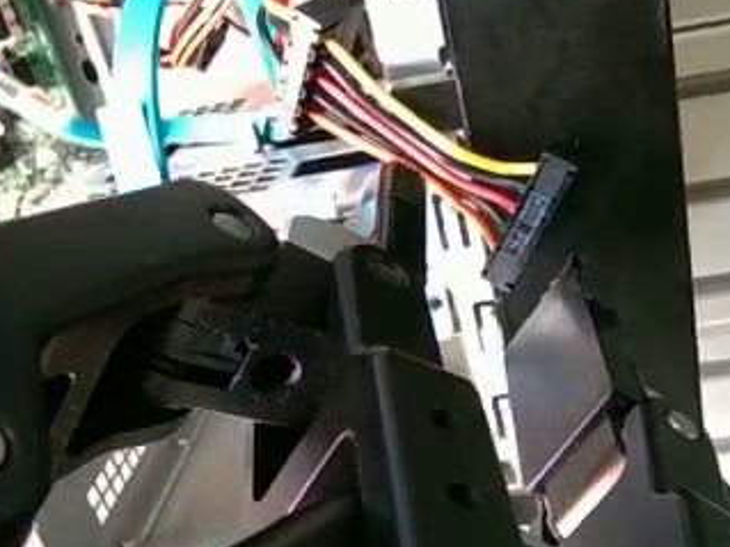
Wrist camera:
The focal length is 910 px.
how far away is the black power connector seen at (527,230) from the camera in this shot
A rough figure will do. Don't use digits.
one hundred forty-seven millimetres

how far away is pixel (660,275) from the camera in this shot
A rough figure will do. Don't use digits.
one hundred sixty-three millimetres

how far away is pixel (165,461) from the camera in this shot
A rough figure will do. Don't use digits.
three hundred four millimetres

